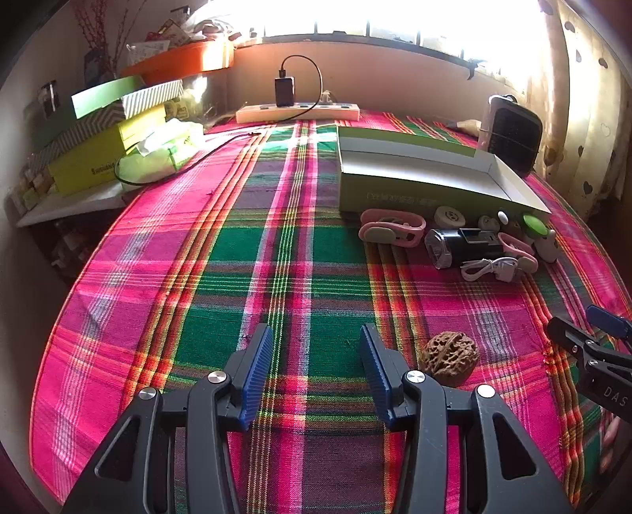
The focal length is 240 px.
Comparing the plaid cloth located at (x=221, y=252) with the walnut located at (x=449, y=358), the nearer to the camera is the walnut.
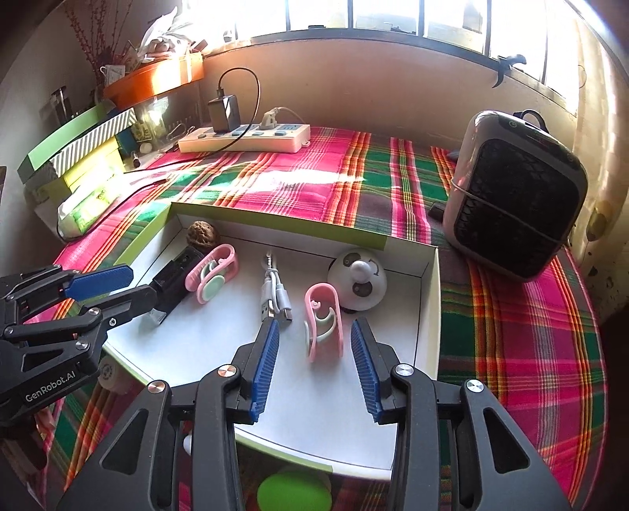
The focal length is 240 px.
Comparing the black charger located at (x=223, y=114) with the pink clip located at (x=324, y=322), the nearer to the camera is the pink clip.
